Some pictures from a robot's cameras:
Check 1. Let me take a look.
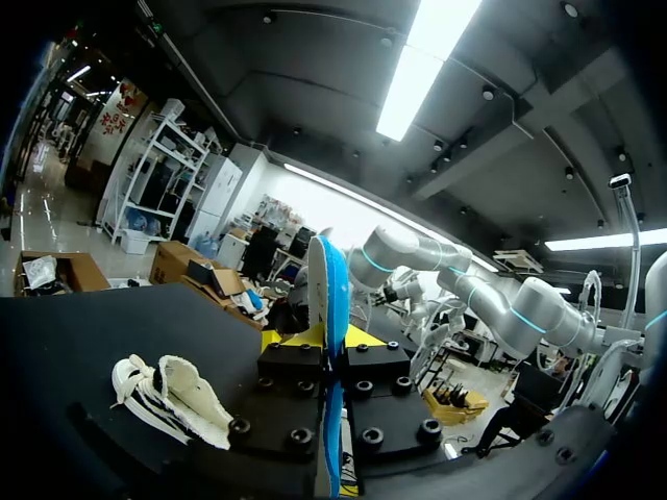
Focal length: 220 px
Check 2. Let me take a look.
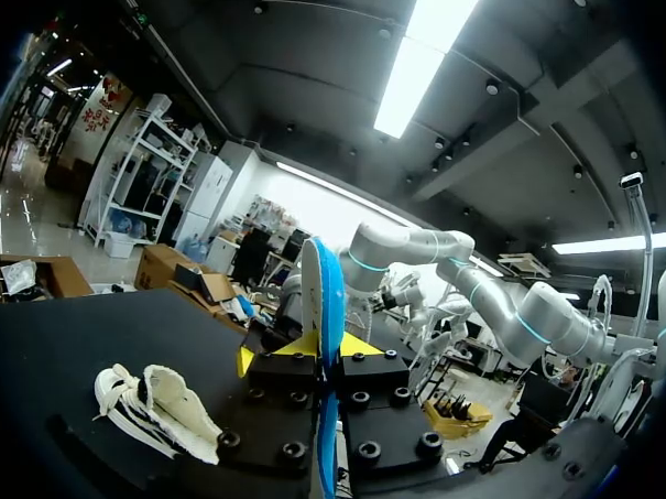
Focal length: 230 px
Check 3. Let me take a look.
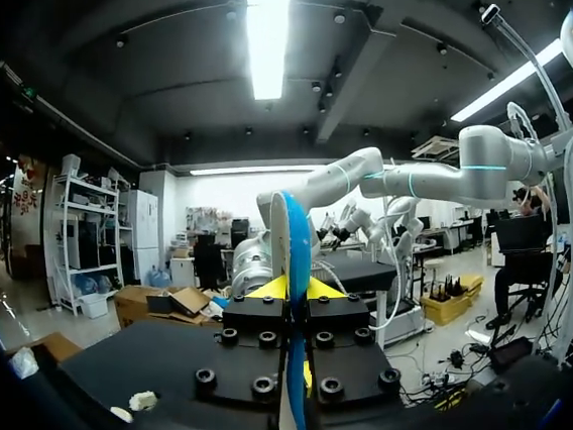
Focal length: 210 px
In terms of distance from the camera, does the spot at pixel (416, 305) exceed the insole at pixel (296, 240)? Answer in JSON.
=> {"estimate": true}
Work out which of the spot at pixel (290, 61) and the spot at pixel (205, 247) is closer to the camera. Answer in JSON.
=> {"estimate": "spot at pixel (290, 61)"}
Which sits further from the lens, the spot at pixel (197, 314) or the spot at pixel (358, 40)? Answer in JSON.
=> {"estimate": "spot at pixel (358, 40)"}
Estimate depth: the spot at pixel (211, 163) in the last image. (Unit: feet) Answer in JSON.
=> {"estimate_ft": 15}
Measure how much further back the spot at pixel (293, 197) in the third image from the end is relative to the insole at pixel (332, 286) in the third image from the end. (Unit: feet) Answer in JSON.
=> {"estimate_ft": 16}
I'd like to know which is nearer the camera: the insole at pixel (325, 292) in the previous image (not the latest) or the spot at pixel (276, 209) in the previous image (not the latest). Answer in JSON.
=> {"estimate": "insole at pixel (325, 292) in the previous image (not the latest)"}
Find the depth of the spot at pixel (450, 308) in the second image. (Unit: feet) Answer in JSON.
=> {"estimate_ft": 4}
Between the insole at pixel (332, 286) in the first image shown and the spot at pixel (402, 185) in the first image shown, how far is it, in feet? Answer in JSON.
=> {"estimate_ft": 16}
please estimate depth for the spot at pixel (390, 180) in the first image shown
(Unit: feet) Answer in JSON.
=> {"estimate_ft": 15}
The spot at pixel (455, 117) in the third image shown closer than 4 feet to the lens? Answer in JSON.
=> {"estimate": false}
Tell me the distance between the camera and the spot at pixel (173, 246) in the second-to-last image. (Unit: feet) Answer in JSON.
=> {"estimate_ft": 11}
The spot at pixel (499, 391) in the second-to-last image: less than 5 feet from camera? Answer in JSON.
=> {"estimate": false}
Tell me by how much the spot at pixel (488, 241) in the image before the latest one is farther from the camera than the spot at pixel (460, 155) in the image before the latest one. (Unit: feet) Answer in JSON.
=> {"estimate_ft": 6}
